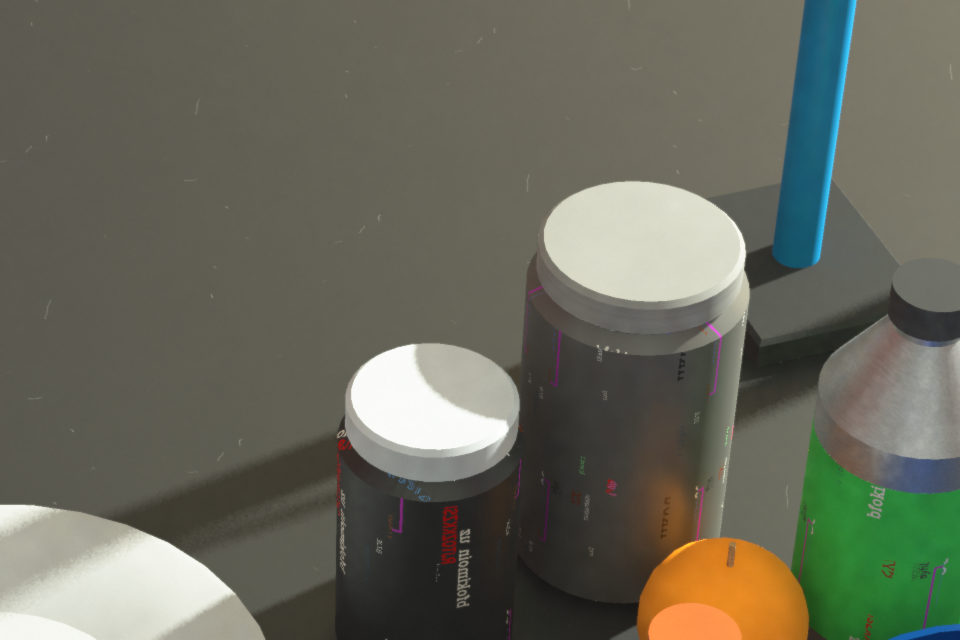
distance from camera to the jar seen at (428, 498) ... 1007mm
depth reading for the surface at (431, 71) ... 1384mm
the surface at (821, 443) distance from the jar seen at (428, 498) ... 144mm
